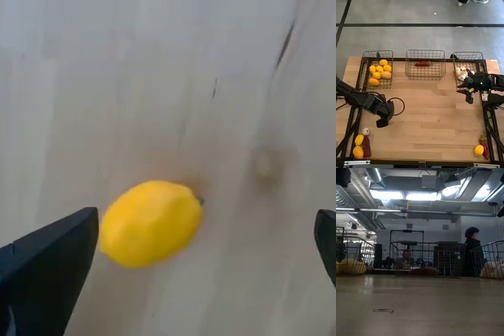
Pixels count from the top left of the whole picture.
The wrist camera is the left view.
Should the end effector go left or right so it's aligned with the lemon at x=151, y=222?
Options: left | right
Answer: left
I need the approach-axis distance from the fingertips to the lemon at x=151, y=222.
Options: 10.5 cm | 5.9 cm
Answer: 5.9 cm
